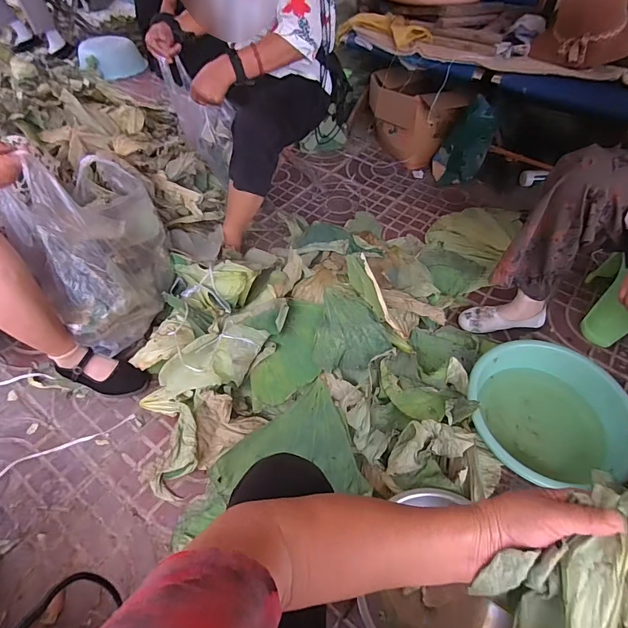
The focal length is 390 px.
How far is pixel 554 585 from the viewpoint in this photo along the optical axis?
303 mm

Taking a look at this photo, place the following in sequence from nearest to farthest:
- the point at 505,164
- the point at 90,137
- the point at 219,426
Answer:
the point at 219,426, the point at 90,137, the point at 505,164

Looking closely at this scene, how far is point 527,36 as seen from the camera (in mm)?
1281

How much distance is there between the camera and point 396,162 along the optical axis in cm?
159.8

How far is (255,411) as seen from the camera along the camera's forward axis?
0.887m

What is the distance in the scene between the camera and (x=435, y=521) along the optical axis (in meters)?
0.326

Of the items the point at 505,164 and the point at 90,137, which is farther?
the point at 505,164

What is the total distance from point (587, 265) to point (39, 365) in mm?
1588

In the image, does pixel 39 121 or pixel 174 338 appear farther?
pixel 39 121

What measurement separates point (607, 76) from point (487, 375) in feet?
2.930

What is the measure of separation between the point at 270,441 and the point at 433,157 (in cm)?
125.5

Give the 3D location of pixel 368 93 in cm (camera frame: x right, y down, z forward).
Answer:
(22.9, -90.3, 162.0)

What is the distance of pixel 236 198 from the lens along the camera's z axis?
3.509ft

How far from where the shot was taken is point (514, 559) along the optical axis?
0.306 meters

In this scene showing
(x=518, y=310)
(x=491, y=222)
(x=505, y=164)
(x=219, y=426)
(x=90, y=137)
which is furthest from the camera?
(x=505, y=164)

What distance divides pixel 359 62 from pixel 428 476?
1.724 metres

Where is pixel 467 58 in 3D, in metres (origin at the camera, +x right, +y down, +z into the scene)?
(0.483, -0.796, 1.221)

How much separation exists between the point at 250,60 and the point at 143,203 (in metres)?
0.446

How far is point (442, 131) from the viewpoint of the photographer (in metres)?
1.490

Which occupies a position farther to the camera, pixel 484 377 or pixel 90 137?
pixel 90 137

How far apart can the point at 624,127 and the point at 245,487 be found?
1625mm

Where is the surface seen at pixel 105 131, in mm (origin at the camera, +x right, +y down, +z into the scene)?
(-626, -548, 1240)

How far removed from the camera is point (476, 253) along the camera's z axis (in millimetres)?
1222
